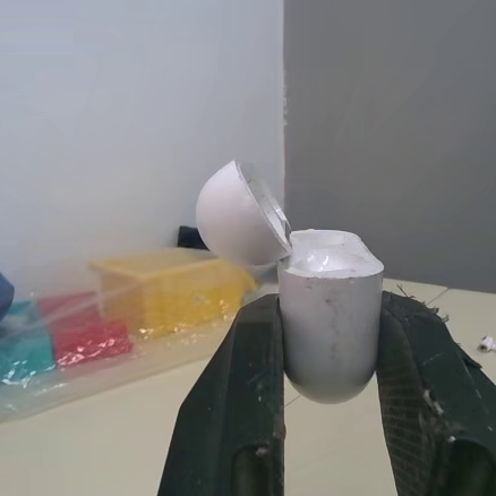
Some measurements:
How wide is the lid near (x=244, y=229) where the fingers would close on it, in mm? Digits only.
17

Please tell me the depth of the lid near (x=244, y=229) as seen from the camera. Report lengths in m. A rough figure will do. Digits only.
0.08

